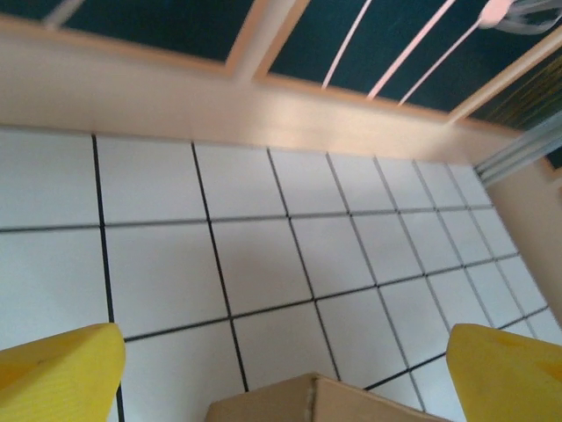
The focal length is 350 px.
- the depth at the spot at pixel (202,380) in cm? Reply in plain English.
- The depth is 28.7cm.
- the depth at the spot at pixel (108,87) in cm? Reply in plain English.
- The depth is 29.4cm.
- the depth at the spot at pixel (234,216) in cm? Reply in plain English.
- The depth is 37.6cm.
